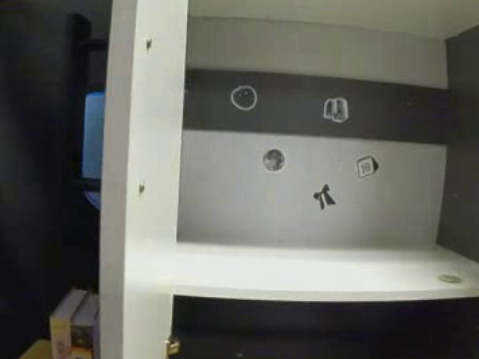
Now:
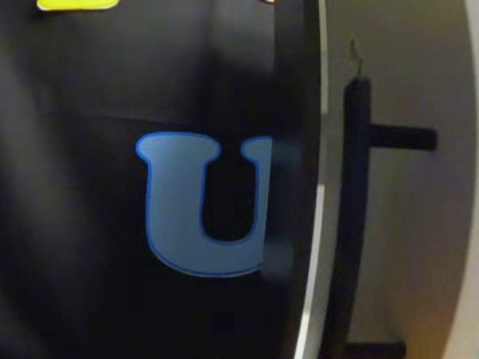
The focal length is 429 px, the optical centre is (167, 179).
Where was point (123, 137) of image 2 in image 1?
[64, 101]
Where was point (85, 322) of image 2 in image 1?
[30, 264]
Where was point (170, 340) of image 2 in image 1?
hidden
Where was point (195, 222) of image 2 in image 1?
hidden
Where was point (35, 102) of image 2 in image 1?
out of view
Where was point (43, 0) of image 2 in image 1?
out of view
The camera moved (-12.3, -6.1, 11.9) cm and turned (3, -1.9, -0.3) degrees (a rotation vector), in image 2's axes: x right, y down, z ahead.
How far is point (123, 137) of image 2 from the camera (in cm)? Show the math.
Same point in image 1: (64, 101)
Lens distortion: too large to triangulate
Depth by eye ≈ 84.6 cm
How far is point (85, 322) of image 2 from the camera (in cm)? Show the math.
Same point in image 1: (30, 264)
Lens distortion: too large to triangulate
Depth by eye ≈ 84.9 cm
